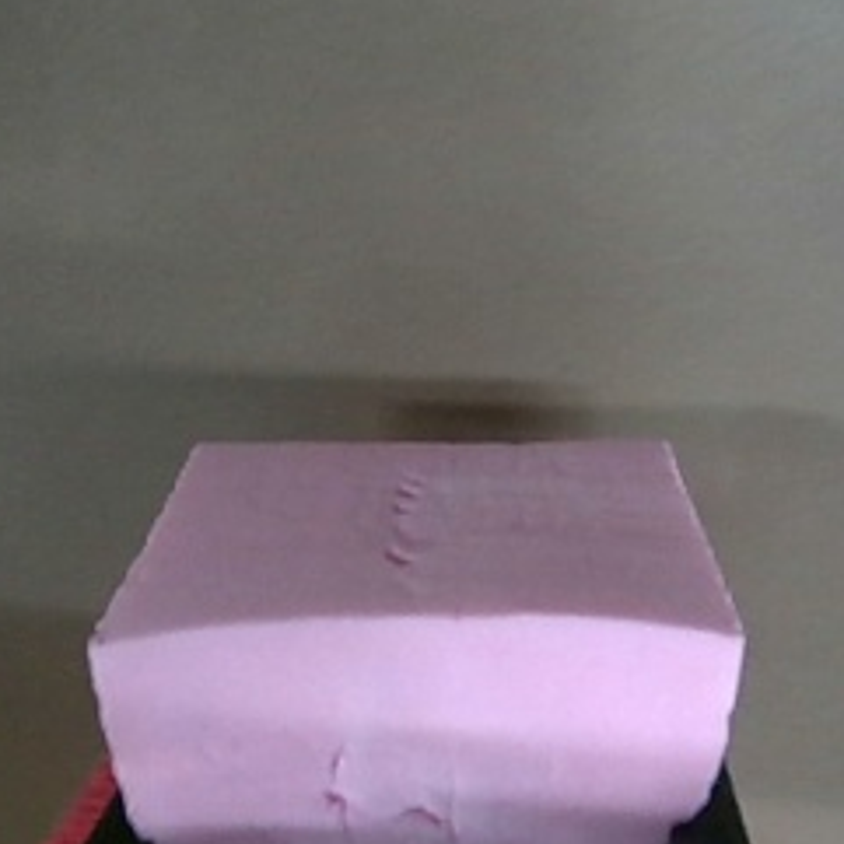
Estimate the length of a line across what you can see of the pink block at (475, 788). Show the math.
True span: about 5.7 cm
Opposite edges: (125, 792), (710, 786)
Span in pixels = sqrt((710 - 125)^2 + (792 - 786)^2) = 585 px
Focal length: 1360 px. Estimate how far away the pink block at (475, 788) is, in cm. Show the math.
Depth = focal length * true span / span in pixels = 1360 * 5.7 / 585 = 13.3 cm
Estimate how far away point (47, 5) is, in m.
0.211
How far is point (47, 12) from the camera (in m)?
0.212
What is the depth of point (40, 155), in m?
0.217
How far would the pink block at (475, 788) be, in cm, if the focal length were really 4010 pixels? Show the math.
Depth = focal length * true span / span in pixels = 4010 * 5.7 / 585 = 39.1 cm
